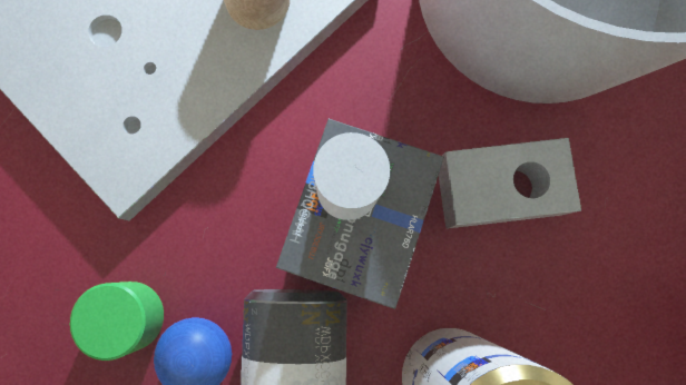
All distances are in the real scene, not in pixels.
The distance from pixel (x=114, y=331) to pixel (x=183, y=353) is 3.8 cm.
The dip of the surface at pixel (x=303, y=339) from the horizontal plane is 12°.
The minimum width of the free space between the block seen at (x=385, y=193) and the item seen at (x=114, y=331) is 7.3 cm.
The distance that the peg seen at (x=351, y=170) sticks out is 5.3 cm.
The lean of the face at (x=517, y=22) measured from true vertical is 6°.
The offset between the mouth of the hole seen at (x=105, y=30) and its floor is 0.6 cm.
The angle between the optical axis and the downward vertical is 7°.
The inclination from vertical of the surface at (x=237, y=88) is 90°.
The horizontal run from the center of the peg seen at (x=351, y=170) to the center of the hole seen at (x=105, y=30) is 16.9 cm.
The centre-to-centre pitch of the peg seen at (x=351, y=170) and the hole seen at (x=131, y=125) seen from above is 12.6 cm.
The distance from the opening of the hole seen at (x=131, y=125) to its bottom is 0.8 cm.
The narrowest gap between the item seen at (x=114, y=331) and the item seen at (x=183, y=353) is 0.6 cm.
